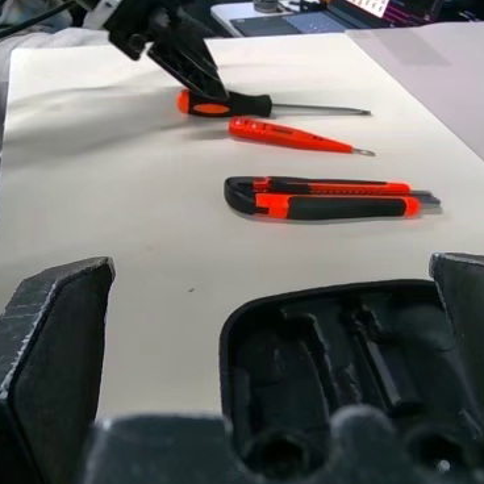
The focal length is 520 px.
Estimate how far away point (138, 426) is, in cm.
5.0
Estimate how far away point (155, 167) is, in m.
0.418
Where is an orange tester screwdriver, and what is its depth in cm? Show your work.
Position in the image: (249, 129)
Edge pixels: (228, 126), (371, 151)
Apparent size = sqrt((371 - 228)^2 + (151 - 126)^2) = 145 px
Actual size ≈ 12.6 cm
Distance = focal length * actual size / apparent size = 520 * 12.6 / 145 = 45.2 cm
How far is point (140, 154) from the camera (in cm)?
43.0
